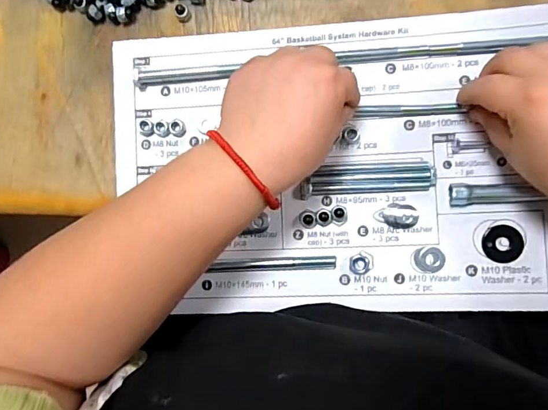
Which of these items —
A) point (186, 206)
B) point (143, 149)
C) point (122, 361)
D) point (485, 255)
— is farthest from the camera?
point (143, 149)

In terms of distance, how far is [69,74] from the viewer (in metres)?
0.393

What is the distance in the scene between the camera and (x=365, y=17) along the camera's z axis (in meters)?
0.358

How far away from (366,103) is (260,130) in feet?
0.431

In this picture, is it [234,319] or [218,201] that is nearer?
[218,201]

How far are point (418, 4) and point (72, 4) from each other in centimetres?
30.8

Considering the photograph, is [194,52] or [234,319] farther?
[194,52]

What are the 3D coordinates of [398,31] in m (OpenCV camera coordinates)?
(0.104, -0.146, 0.352)

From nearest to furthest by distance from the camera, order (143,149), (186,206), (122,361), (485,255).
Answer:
(186,206), (122,361), (485,255), (143,149)

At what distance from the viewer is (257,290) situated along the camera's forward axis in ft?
1.199

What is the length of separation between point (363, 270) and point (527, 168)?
0.141 meters

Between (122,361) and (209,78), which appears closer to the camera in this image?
(122,361)

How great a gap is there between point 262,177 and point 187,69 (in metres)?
0.167

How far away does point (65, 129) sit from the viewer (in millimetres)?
393

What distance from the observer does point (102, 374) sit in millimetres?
286

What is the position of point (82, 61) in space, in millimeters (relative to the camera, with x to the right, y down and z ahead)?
(-177, -133, 391)

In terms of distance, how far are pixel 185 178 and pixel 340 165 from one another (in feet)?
0.479

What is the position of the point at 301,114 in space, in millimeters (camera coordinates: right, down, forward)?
(17, -56, 263)

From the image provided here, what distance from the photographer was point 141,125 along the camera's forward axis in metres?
0.371

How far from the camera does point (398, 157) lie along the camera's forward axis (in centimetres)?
35.3

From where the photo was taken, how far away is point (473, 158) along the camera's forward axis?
0.344m

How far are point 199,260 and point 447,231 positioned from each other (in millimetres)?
202

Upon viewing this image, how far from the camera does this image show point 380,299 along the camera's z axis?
0.353 m
